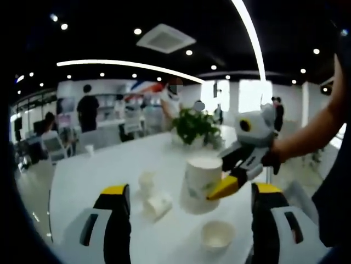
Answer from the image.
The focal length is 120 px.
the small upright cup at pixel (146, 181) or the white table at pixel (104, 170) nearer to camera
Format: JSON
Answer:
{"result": "small upright cup"}
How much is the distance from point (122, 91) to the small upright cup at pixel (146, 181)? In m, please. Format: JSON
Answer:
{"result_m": 6.38}
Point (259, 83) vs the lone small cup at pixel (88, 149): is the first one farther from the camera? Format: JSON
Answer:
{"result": true}
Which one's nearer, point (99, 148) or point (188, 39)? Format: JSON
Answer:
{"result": "point (99, 148)"}
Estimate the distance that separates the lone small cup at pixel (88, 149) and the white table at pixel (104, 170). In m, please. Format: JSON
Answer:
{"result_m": 0.36}
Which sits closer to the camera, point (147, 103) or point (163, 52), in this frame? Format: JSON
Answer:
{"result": "point (163, 52)"}
